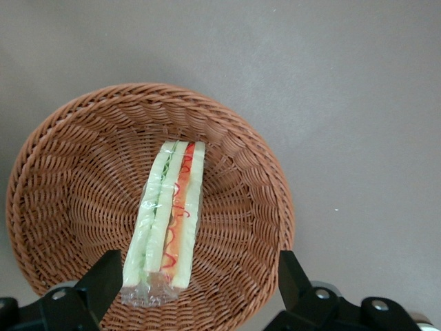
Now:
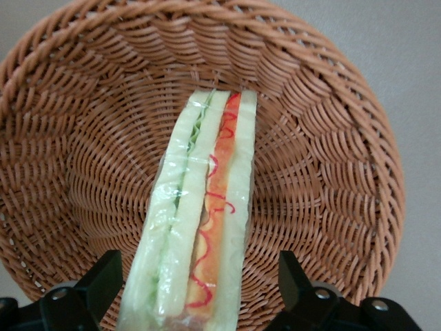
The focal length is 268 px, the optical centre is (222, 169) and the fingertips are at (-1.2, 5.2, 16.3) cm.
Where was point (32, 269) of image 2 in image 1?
[40, 270]
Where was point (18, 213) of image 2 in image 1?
[33, 227]
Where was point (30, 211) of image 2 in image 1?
[41, 226]
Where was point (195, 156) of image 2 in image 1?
[165, 183]
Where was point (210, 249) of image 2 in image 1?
[174, 236]
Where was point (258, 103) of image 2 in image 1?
[206, 149]
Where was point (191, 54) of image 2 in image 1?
[163, 119]
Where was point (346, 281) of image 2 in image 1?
[267, 264]
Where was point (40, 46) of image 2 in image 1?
[68, 116]
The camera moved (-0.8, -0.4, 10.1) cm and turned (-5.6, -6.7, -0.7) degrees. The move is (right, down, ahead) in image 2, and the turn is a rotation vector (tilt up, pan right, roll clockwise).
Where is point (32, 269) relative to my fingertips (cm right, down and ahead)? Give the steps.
Match in image 1: (40, 270)
Lens distortion: small
Corrected for the turn = (40, 270) rotated by (5.6, 6.7, 0.7) degrees = (86, 234)
Parallax in x = 86 - 32 = 54 px
Pixels from centre = 86 - 222 = -136 px
Depth = (focal length * move right - pixels from centre * move ahead) / parallax = (268 * (-0.8) - (-136) * 10.1) / 54 = (-214.4 - (-1373.6)) / 54 = 1159.2 / 54 = 21.5 cm
Right of the camera: about -15.4 cm
Down from the camera: about 8.1 cm
From the fingertips = (right, down, depth) - fingertips = (-15.4, 8.1, 21.5) - (-1.2, 5.2, 16.3) = (-14.2, 2.9, 5.2) cm
Between the fingers? no
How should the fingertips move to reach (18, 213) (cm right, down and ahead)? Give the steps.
Match in image 1: (33, 227)
Lens distortion: small
Corrected for the turn = (33, 227) rotated by (5.6, 6.7, 0.7) degrees = (78, 195)
Parallax in x = 78 - 18 = 60 px
Pixels from centre = 78 - 222 = -144 px
Depth = (focal length * move right - pixels from centre * move ahead) / parallax = (268 * (-0.8) - (-144) * 10.1) / 60 = (-214.4 - (-1454.4)) / 60 = 1240 / 60 = 20.7 cm
Right of the camera = (x - centre x) * depth / focal length = (18 - 222) * 20.7 / 268 = -15.8 cm
Down from the camera = (y - centre y) * depth / focal length = (213 - 169) * 20.7 / 268 = 3.4 cm
From the fingertips = (right, down, depth) - fingertips = (-15.8, 3.4, 20.7) - (-1.2, 5.2, 16.3) = (-14.6, -1.8, 4.4) cm
Between the fingers? no
